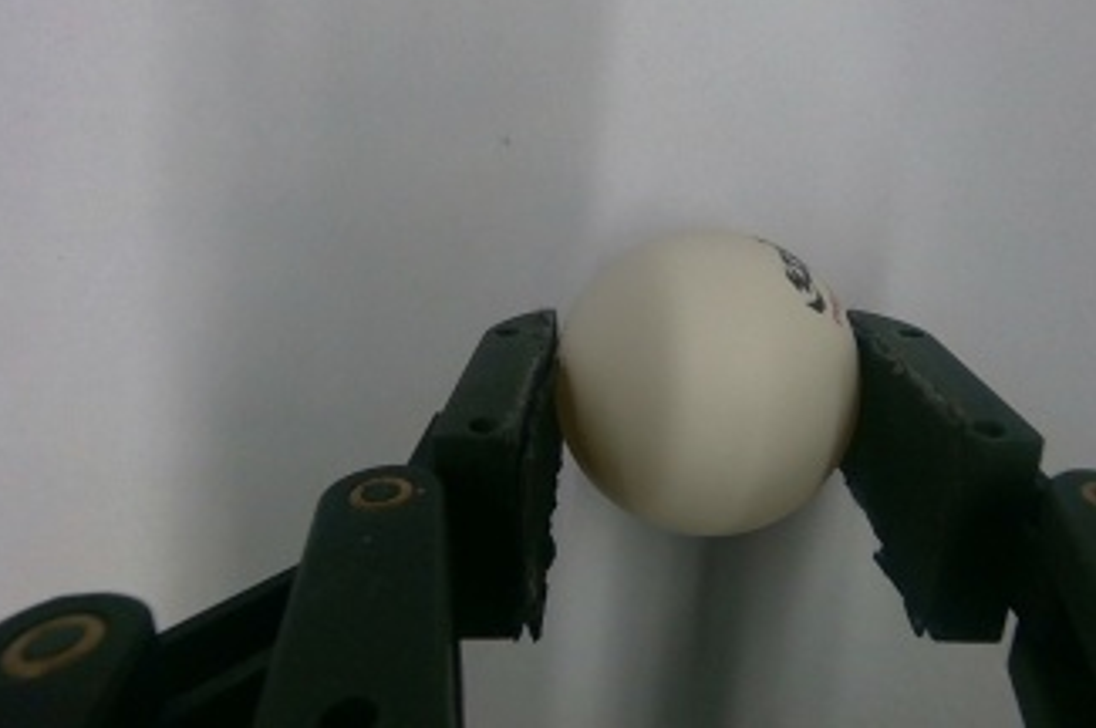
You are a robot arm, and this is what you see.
Looking at the picture, what's the actual width of the white ball in centimetres? Number only.
Answer: 3.4
What's the camera depth reading for the white ball in centimetres? Number only.
Answer: 7.5
